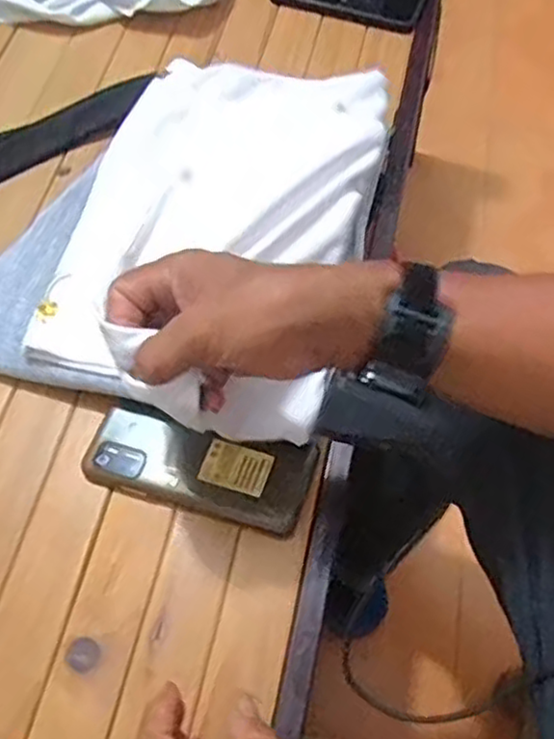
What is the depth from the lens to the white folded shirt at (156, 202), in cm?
55.4
